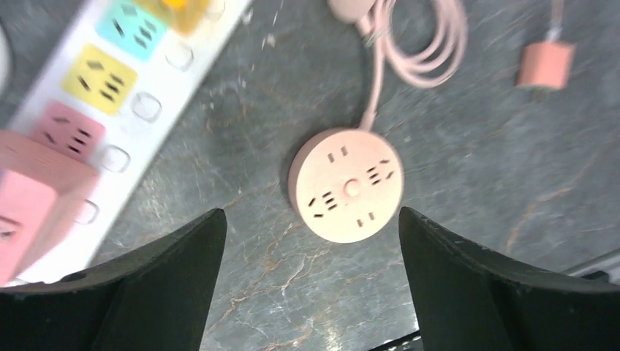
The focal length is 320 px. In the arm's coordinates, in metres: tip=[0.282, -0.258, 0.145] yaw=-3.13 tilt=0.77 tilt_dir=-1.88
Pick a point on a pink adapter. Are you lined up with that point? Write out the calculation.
Pink adapter: at (48, 182)
Spot straight below the gripper: (266, 174)
Error right in the picture ≈ -0.123 m
Error up in the picture ≈ 0.015 m (measured in the arm's xy plane; from this camera angle, the point appears below the landing spot)
Picture right, in the arm's axes = (cos(yaw), sin(yaw)) = (cos(-3.13), sin(-3.13)) = (-1.000, -0.012)
Picture up, in the arm's axes = (-sin(yaw), cos(yaw)) = (0.012, -1.000)
Move = error right * picture right + error up * picture up = -0.123 * (-1.000, -0.012) + 0.015 * (0.012, -1.000) = (0.123, -0.014) m
Goal = tip + move = (0.282, -0.258) + (0.123, -0.014) = (0.405, -0.272) m
Distance to move = sqrt(0.123^2 + (-0.014)^2) = 0.124 m
Lined up (within 0.02 m)? 0.124 >= 0.02, so no
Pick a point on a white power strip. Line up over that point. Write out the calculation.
White power strip: at (138, 122)
Spot straight below the gripper: (266, 174)
Error right in the picture ≈ -0.090 m
Error up in the picture ≈ 0.046 m
Picture right, in the arm's axes = (cos(yaw), sin(yaw)) = (cos(-3.13), sin(-3.13)) = (-1.000, -0.012)
Picture up, in the arm's axes = (-sin(yaw), cos(yaw)) = (0.012, -1.000)
Move = error right * picture right + error up * picture up = -0.090 * (-1.000, -0.012) + 0.046 * (0.012, -1.000) = (0.091, -0.045) m
Goal = tip + move = (0.282, -0.258) + (0.091, -0.045) = (0.373, -0.303) m
Distance to move = sqrt(0.091^2 + (-0.045)^2) = 0.102 m
Lined up before moving (within 0.02 m)? 0.102 >= 0.02, so no
